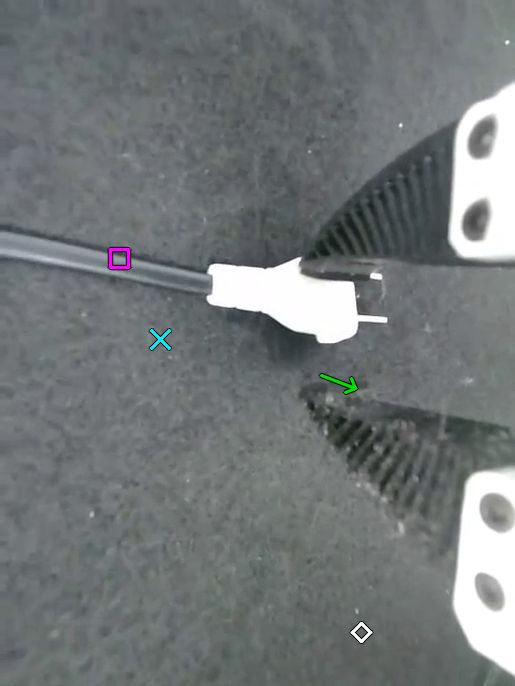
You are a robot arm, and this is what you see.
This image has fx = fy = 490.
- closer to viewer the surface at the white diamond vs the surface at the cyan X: The surface at the cyan X
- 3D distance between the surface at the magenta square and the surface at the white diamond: 13.0 cm
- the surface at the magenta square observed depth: 10.1 cm
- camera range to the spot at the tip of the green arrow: 12.0 cm
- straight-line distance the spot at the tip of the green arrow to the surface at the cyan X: 4.9 cm
